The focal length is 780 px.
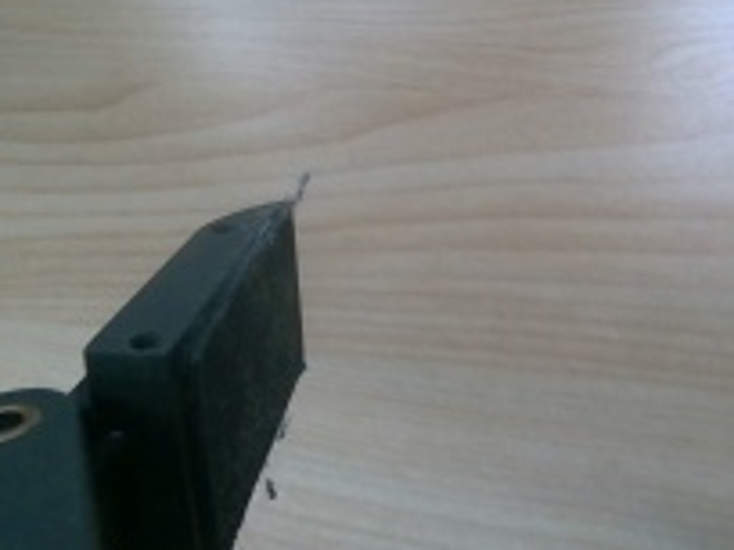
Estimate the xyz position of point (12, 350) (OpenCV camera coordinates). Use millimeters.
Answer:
(-75, 16, 184)

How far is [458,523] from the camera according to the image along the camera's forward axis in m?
0.135

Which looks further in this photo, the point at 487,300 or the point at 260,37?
the point at 260,37

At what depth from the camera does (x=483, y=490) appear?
0.138 meters

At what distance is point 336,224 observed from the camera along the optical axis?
187 millimetres

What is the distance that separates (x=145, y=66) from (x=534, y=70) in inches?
4.77

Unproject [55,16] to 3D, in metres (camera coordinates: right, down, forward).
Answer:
(-0.107, -0.091, 0.285)

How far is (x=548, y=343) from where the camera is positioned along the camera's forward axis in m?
0.153

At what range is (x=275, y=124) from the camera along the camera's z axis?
0.218 metres

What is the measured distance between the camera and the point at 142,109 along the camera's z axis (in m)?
0.235

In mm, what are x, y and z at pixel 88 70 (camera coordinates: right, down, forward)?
(-86, -65, 256)

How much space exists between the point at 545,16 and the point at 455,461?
14.3 centimetres

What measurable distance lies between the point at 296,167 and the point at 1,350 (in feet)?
0.252

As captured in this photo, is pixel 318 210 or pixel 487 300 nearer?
pixel 487 300

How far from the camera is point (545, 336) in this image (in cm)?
15.4

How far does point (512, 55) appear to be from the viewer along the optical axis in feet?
0.708

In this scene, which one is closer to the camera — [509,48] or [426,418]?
[426,418]

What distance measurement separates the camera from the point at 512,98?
203 millimetres

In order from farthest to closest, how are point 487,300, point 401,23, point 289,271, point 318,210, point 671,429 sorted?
point 401,23 → point 318,210 → point 487,300 → point 671,429 → point 289,271

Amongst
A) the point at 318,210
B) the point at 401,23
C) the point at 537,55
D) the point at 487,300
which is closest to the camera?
the point at 487,300

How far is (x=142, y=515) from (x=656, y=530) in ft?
0.282

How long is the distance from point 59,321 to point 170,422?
0.125m

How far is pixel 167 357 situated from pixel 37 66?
22.4 centimetres
